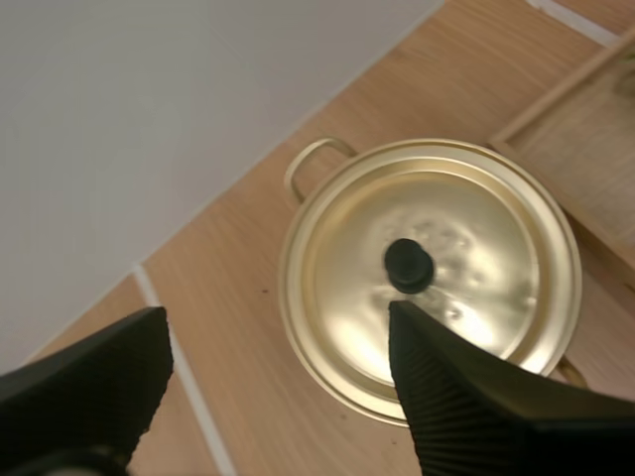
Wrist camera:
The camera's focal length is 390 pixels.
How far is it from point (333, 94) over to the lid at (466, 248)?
22.6 centimeters.
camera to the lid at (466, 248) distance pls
22.1 centimeters.
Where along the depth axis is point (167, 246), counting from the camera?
40.1 centimeters.
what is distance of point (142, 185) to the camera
33.4 centimeters.
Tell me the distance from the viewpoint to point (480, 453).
6.2 centimeters.
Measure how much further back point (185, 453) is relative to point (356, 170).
6.4 centimeters.
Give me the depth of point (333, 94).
37.7 centimeters.
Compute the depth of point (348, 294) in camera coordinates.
23.9 centimeters.
